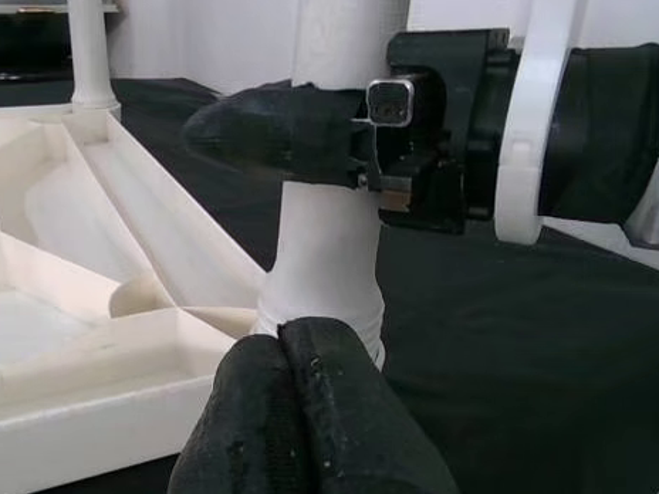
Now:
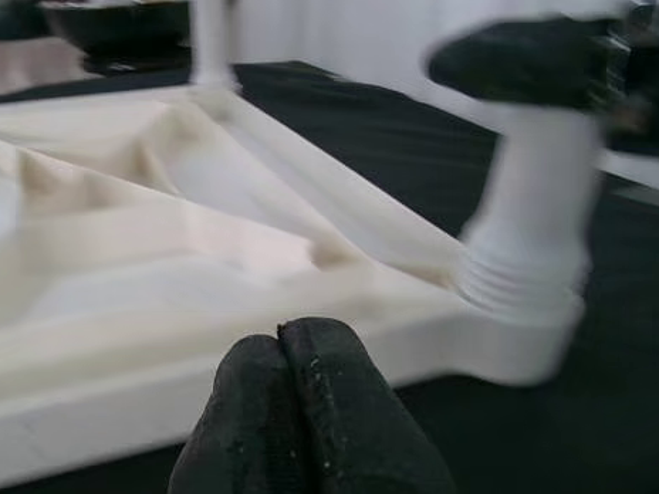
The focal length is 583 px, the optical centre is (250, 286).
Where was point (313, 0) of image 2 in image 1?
[198, 19]
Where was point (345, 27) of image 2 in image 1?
[229, 48]
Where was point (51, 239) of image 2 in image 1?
out of view
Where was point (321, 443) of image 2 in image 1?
on the gripper
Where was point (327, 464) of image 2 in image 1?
on the gripper
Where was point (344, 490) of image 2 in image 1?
on the gripper
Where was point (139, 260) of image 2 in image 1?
out of view
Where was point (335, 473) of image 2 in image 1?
on the gripper
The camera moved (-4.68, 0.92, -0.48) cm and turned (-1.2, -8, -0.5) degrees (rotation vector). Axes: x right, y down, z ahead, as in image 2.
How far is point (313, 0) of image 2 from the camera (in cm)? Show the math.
Same point in image 1: (198, 19)
Lens distortion: small
Without the rotation = (198, 19) rotated by (1.2, 8, 0.5) degrees = (282, 5)
Disparity in x = 282 − 313 = -31 px
Pixels from centre = 282 − 250 = 32 px
Depth = (focal length × move right − pixels from centre × move ahead) ÷ disparity = (583 × (-4.68) − 32 × (-0.48)) ÷ (-31) = (-2728.44 − (-15.36)) ÷ (-31) = -2713.08 ÷ (-31) = 87.5 cm
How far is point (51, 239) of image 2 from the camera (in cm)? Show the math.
Same point in image 1: out of view, so can't triangulate
Depth by eye ≈ 30.8 cm
